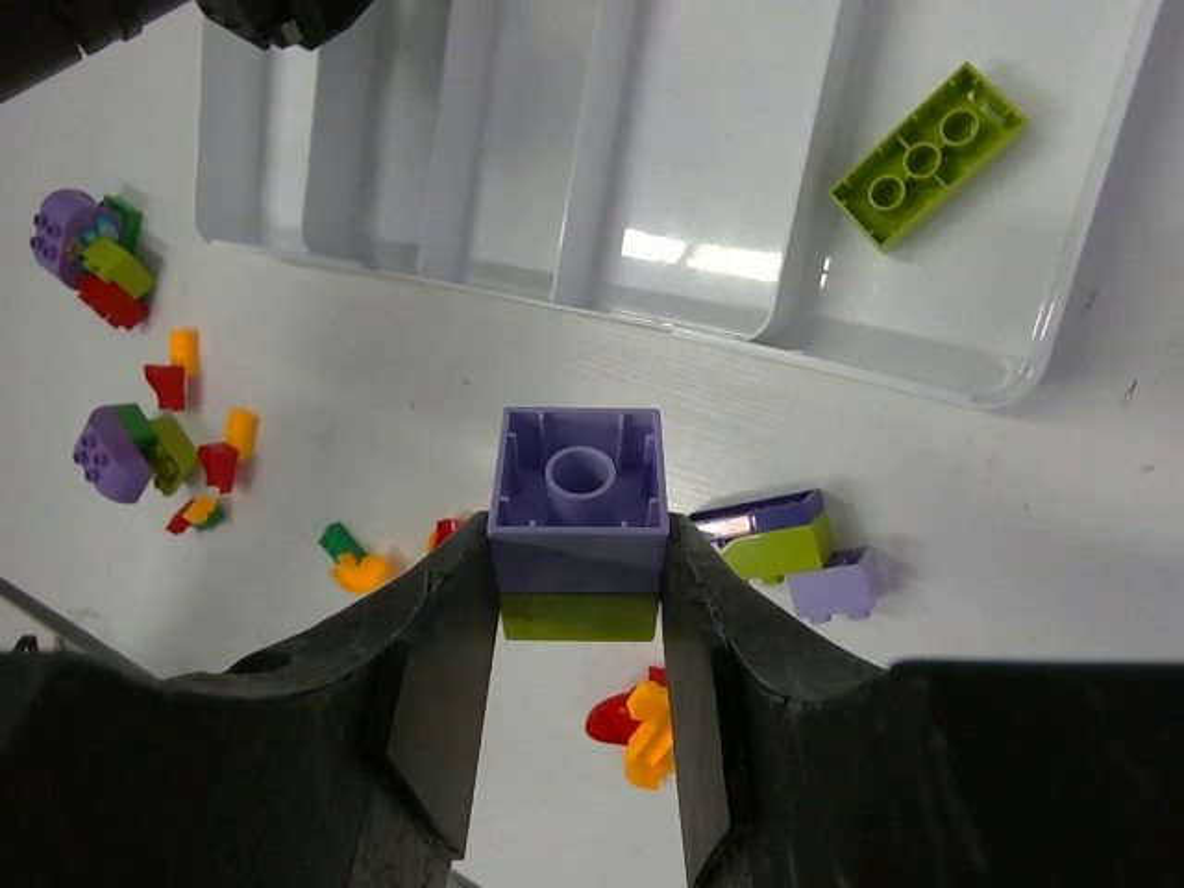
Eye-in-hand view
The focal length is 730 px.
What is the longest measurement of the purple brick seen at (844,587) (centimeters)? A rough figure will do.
Approximately 4 centimetres.
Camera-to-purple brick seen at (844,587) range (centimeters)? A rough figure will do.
Approximately 29 centimetres.
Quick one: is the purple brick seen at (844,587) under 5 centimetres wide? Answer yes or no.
Yes.
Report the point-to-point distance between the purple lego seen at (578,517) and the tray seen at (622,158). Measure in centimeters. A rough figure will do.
Approximately 25 centimetres.
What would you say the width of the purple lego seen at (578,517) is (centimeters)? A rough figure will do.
Approximately 3 centimetres.
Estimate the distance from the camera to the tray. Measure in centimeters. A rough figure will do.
Approximately 34 centimetres.
